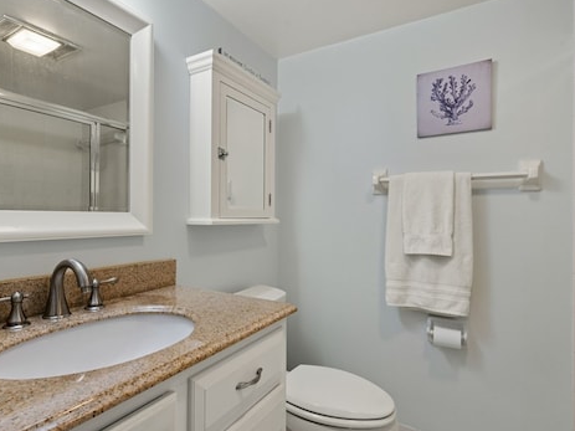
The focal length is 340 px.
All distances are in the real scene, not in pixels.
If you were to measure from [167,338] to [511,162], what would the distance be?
1556mm

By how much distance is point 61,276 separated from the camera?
833 millimetres

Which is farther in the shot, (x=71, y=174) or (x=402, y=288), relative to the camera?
(x=402, y=288)

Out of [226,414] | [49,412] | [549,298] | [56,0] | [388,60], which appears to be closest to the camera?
[49,412]

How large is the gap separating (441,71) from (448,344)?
1263 millimetres

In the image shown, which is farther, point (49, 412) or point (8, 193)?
point (8, 193)

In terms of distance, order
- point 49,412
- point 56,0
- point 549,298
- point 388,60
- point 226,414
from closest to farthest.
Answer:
point 49,412, point 226,414, point 56,0, point 549,298, point 388,60

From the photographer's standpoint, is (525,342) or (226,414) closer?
(226,414)

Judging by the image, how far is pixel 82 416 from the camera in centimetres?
44

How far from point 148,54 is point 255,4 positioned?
0.64 m

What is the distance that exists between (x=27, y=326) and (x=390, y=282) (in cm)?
142

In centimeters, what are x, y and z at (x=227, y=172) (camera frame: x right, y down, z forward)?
(-27, -19, 145)

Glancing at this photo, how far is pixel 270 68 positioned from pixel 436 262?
4.62 ft

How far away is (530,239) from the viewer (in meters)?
1.51

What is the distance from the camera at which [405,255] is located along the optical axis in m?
1.65

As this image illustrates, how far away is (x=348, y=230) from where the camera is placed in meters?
1.86

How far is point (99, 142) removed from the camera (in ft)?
3.47

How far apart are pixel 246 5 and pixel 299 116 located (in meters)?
0.65

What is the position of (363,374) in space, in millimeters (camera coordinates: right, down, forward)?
(393, 842, 1806)

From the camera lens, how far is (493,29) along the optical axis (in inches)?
62.5

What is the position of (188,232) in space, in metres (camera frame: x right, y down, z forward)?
(-0.42, 0.07, 1.38)

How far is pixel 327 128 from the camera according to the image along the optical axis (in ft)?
6.32

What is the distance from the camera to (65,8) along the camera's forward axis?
0.97m
